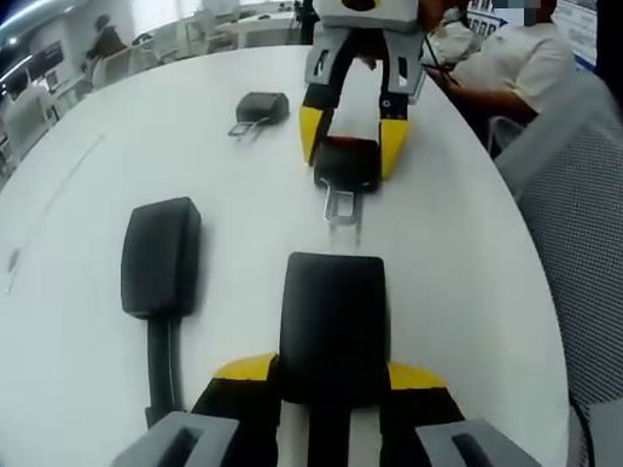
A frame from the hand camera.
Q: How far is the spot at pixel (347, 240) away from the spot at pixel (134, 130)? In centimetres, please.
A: 34.8
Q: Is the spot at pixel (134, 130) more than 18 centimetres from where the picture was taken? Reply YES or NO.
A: YES
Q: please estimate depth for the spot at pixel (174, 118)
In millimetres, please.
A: 298
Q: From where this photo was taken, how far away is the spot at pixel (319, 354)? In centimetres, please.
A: 10.0
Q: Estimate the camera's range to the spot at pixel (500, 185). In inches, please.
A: 8.4
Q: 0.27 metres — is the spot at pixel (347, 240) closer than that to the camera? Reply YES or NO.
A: YES
